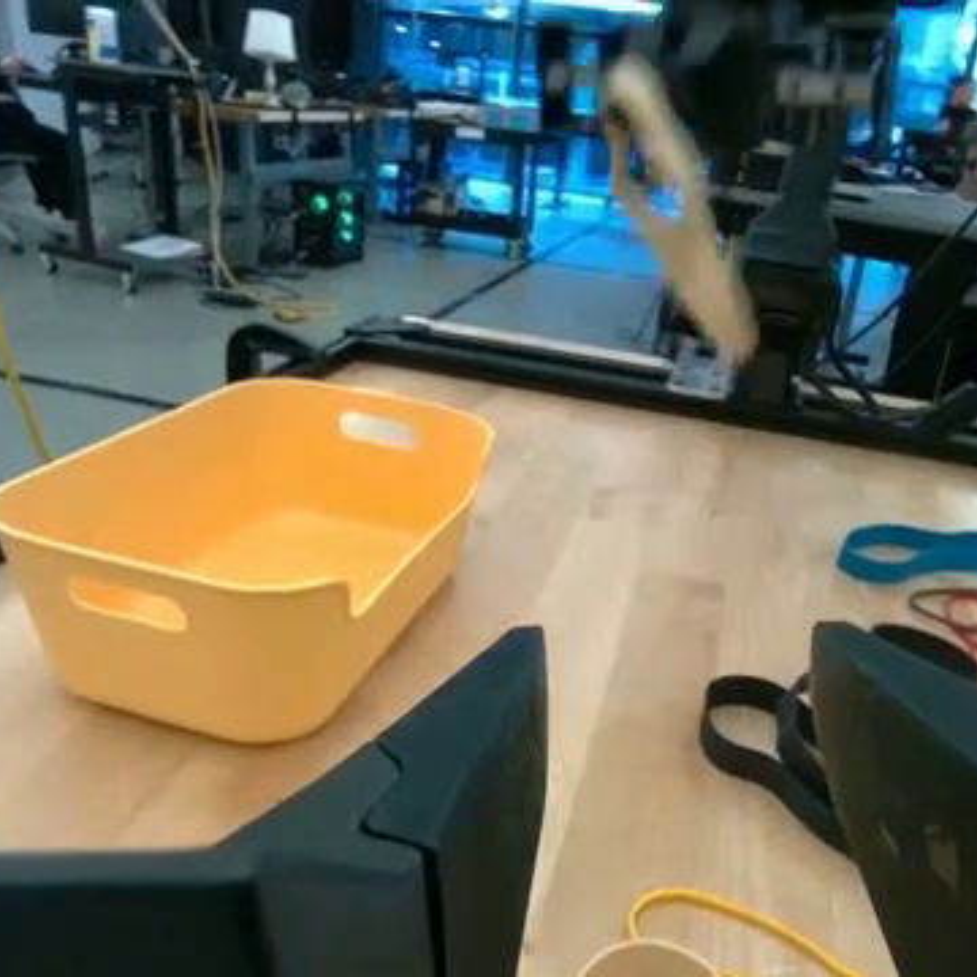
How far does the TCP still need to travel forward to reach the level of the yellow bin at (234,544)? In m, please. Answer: About 0.318 m
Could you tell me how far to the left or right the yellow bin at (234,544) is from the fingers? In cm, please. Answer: Left by 19.6 cm
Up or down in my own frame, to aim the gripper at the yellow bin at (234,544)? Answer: Down
